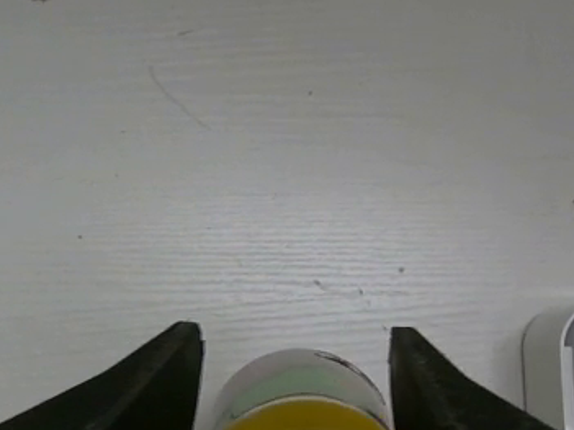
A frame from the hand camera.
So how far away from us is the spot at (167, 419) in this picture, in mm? 118 mm.
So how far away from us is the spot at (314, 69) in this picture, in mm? 300 mm.
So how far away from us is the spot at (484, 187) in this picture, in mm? 288 mm.
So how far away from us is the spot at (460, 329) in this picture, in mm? 272 mm.
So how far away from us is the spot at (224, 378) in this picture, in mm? 263 mm.
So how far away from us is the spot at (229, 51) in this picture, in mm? 301 mm.
